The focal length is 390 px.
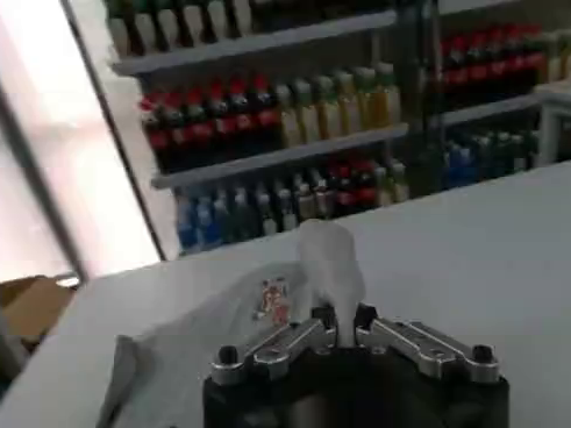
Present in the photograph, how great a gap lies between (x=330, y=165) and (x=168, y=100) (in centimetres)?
60.0

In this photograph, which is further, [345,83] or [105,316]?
[345,83]

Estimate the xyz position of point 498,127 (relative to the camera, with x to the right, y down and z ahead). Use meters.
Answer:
(0.861, -0.351, 1.480)

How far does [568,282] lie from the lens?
13.98 inches

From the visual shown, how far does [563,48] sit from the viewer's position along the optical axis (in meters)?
1.299

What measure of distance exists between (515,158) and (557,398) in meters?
1.387

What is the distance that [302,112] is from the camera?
4.195 ft

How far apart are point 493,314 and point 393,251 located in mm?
152

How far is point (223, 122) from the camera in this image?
49.65 inches

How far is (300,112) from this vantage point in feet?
4.211

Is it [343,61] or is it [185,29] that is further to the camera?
[343,61]

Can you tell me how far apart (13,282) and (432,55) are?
2.193m

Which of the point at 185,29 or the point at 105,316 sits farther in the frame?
the point at 185,29

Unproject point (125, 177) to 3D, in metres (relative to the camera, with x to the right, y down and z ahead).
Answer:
(-0.782, -0.179, 1.959)

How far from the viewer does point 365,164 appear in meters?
1.381

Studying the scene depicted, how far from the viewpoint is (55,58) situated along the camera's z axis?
1739 mm

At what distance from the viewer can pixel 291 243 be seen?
0.549 metres
